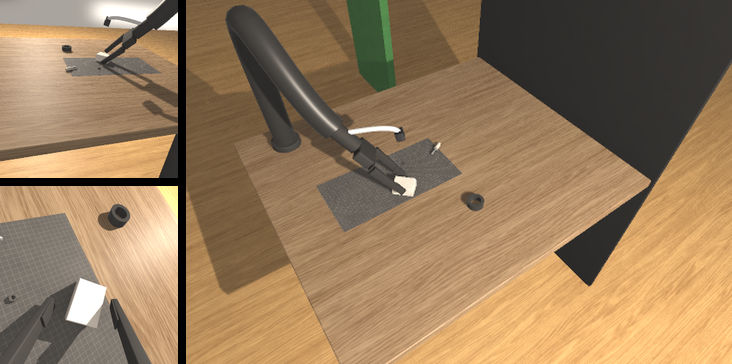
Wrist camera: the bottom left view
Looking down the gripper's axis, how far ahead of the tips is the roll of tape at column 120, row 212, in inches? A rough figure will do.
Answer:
7in more.
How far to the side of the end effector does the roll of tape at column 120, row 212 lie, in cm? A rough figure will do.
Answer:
9cm right or so.
